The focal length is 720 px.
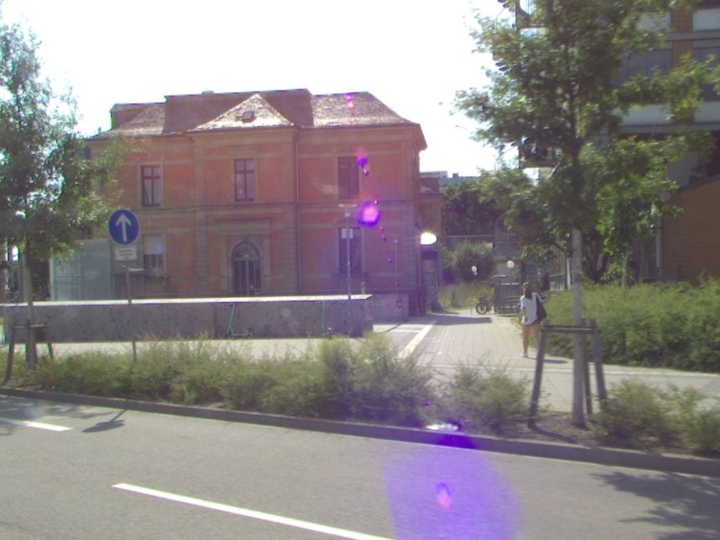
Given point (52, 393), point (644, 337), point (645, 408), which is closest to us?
point (645, 408)

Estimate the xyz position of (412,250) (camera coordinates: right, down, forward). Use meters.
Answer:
(3.12, -1.08, 42.32)

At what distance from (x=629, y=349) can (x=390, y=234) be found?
2957 cm

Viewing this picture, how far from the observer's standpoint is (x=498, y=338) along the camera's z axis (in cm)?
2234

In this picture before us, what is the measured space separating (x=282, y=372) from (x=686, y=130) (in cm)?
604

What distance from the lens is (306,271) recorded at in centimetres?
4340

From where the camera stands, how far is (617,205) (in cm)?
804

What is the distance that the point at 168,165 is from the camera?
45.0 m

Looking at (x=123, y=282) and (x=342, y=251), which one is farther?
(x=342, y=251)

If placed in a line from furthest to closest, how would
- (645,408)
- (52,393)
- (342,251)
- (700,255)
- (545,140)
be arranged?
1. (342,251)
2. (700,255)
3. (52,393)
4. (545,140)
5. (645,408)

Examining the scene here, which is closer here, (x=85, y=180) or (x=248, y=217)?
(x=85, y=180)

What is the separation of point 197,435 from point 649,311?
9.44 metres

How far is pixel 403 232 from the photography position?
42.4 m

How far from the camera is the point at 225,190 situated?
43.5 m

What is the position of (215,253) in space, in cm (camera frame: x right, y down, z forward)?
(-860, -90, 4351)

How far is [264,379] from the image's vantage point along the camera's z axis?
10104 millimetres

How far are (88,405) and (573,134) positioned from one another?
8.45 m

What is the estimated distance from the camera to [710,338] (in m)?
12.2

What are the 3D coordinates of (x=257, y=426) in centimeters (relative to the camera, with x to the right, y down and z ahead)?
(-130, 193, 916)

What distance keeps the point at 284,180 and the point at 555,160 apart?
35566 millimetres

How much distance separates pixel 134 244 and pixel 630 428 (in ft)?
28.2

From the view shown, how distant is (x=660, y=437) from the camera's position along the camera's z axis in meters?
7.18
